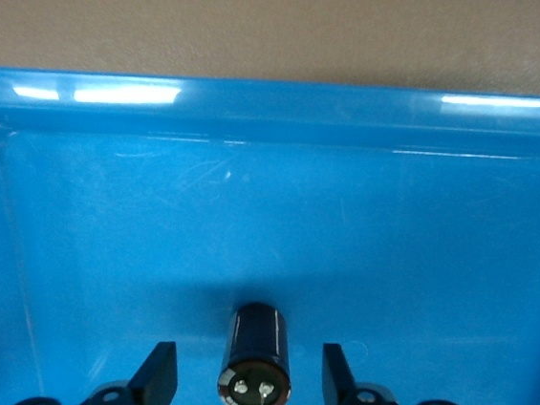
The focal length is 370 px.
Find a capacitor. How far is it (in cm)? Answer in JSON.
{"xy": [254, 389], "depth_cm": 15.2}
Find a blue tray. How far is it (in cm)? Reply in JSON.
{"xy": [136, 205], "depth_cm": 17.5}
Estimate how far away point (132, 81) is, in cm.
13.0
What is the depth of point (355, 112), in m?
0.133
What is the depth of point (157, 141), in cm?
16.5
